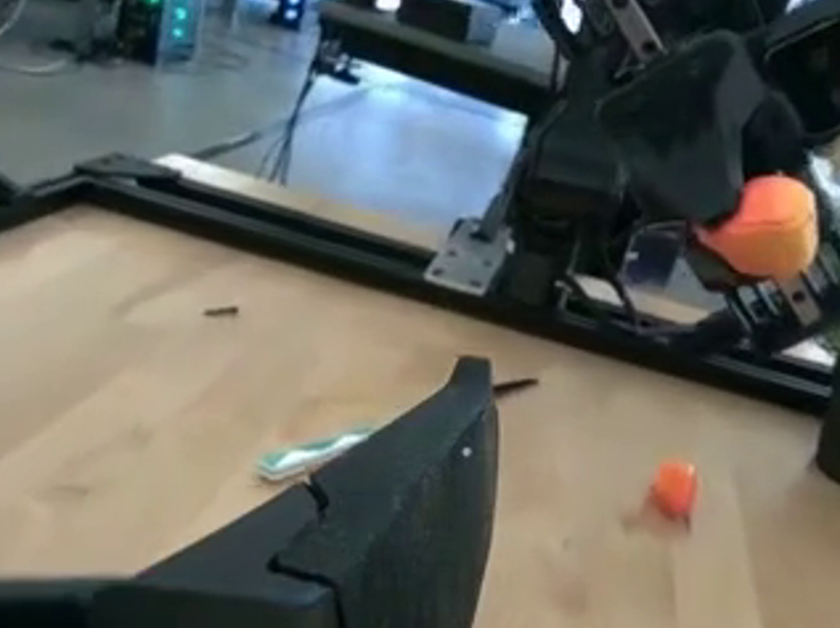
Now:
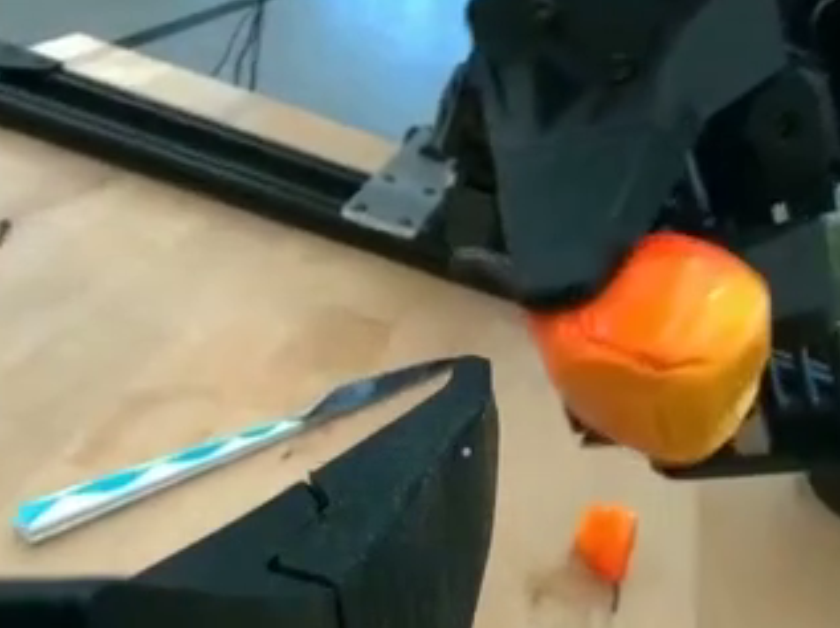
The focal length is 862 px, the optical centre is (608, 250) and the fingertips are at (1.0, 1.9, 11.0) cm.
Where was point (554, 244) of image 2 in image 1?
[707, 197]
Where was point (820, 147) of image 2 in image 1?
[793, 131]
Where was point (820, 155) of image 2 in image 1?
[794, 136]
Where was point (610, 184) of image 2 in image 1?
[721, 165]
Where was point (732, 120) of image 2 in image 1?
[749, 128]
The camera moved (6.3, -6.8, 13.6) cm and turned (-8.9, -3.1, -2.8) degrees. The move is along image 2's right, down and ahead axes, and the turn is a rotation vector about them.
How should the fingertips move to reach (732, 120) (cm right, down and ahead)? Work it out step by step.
Same point in image 1: (749, 128)
Lens distortion: small
Corrected for the turn = (749, 128) rotated by (8.9, 3.1, 2.8) degrees = (813, -6)
Parallax in y = -6 - 120 = -126 px
Pixels from centre = -6 - 250 = -256 px
Depth = (focal length * move down - pixels from centre * move ahead) / parallax = (862 * (-6.8) - (-256) * 13.6) / (-126) = (-5861.6 - (-3481.6)) / (-126) = -2380 / (-126) = 18.9 cm
Right of the camera = (x - centre x) * depth / focal length = (732 - 608) * 18.9 / 862 = 2.7 cm
Down from the camera = (y - centre y) * depth / focal length = (120 - 250) * 18.9 / 862 = -2.9 cm
From the fingertips = (right, down, depth) - fingertips = (2.7, -2.9, 18.9) - (1.0, 1.9, 11.0) = (1.7, -4.8, 7.9) cm
Between the fingers? no
